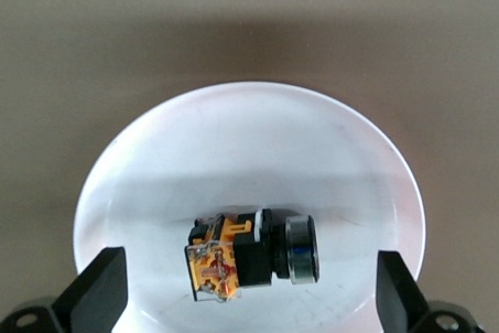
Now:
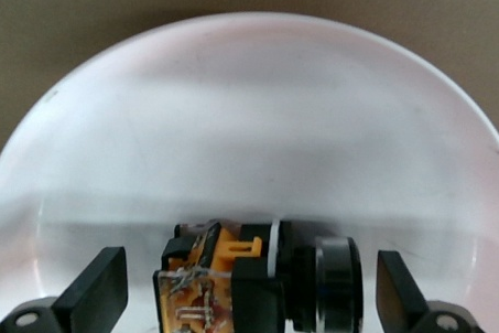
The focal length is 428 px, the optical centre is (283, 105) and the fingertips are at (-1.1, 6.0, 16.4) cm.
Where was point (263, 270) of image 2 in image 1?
[252, 238]
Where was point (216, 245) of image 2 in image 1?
[222, 228]
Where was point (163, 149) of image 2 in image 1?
[182, 169]
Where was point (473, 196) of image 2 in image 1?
[387, 181]
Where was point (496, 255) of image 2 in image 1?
[409, 218]
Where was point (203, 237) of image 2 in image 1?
[213, 225]
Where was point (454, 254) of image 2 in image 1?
[383, 221]
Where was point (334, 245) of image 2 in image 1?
[298, 221]
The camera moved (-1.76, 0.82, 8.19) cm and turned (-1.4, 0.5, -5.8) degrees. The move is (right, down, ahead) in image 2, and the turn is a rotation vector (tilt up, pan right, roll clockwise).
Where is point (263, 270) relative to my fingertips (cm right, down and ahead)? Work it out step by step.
Same point in image 1: (252, 238)
Lens distortion: small
With the camera's turn undone = (252, 238) rotated by (1.4, -0.5, 5.8) degrees = (236, 223)
Parallax in y = 223 - 270 = -47 px
Pixels from centre = 223 - 105 = 118 px
Depth = (focal length * move down - pixels from centre * move ahead) / parallax = (428 * 0.82 - 118 * 8.19) / (-47) = (350.96 - 966.42) / (-47) = -615.46 / (-47) = 13.1 cm
Right of the camera = (x - centre x) * depth / focal length = (263 - 283) * 13.1 / 428 = -0.6 cm
Down from the camera = (y - centre y) * depth / focal length = (270 - 105) * 13.1 / 428 = 5.1 cm
From the fingertips = (right, down, depth) - fingertips = (-0.6, 5.1, 13.1) - (-1.1, 6.0, 16.4) = (0.5, -0.9, -3.3) cm
Between the fingers? maybe
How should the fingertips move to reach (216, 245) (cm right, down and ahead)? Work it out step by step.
Same point in image 1: (222, 228)
Lens distortion: small
With the camera's turn undone = (222, 228) rotated by (1.4, -0.5, 5.8) degrees = (207, 210)
Parallax in y = 210 - 245 = -35 px
Pixels from centre = 210 - 105 = 105 px
Depth = (focal length * move down - pixels from centre * move ahead) / parallax = (428 * 0.82 - 105 * 8.19) / (-35) = (350.96 - 859.95) / (-35) = -508.99 / (-35) = 14.5 cm
Right of the camera = (x - centre x) * depth / focal length = (216 - 283) * 14.5 / 428 = -2.3 cm
Down from the camera = (y - centre y) * depth / focal length = (245 - 105) * 14.5 / 428 = 4.7 cm
From the fingertips = (right, down, depth) - fingertips = (-2.3, 4.7, 14.5) - (-1.1, 6.0, 16.4) = (-1.2, -1.3, -1.9) cm
Between the fingers? maybe
